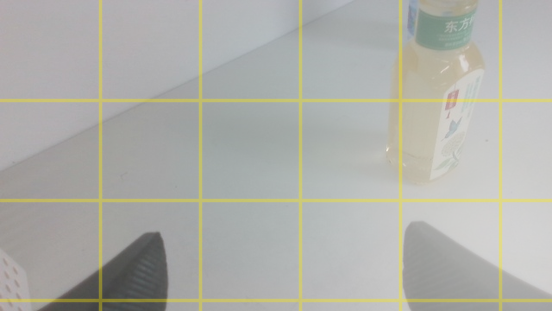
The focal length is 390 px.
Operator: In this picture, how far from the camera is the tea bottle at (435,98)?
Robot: around 300 mm
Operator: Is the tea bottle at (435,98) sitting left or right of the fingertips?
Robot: right
